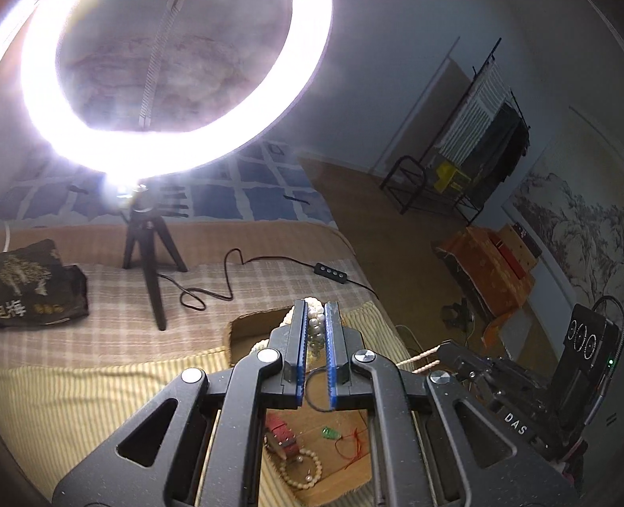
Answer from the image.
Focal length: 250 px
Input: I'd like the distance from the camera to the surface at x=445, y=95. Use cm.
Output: 160.7 centimeters
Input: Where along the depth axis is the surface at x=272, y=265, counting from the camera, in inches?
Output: 18.1 inches
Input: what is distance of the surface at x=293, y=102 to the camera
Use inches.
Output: 7.3 inches
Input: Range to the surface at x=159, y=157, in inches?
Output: 6.8 inches
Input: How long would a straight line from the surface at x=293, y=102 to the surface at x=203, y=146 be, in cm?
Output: 8.8 centimeters
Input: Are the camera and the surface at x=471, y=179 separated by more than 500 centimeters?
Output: no
